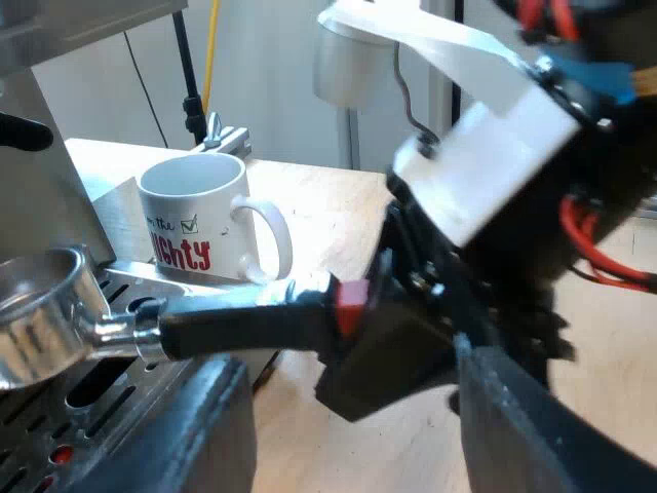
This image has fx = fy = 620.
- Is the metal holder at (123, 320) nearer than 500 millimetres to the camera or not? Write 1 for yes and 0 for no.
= 1
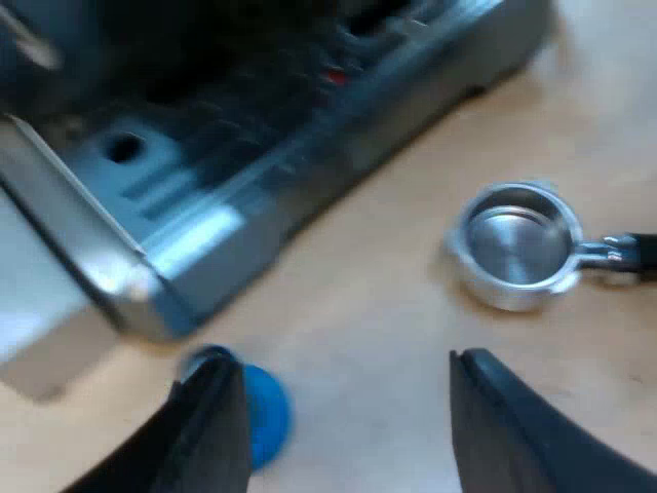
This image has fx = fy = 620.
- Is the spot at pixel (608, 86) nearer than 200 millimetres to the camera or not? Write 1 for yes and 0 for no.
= 0
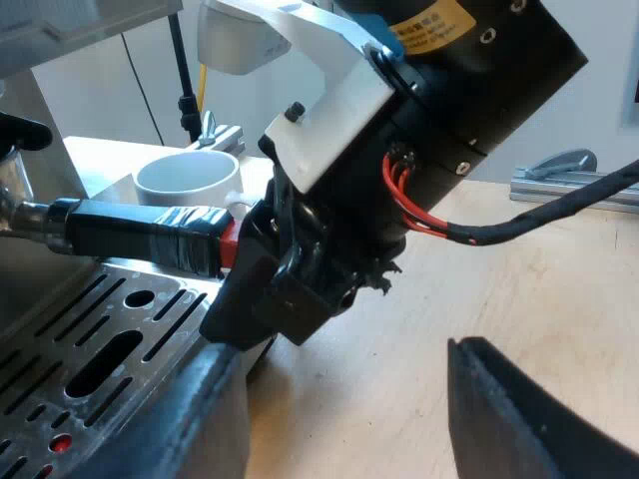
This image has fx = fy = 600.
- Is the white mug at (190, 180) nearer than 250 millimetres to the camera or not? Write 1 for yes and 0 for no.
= 0
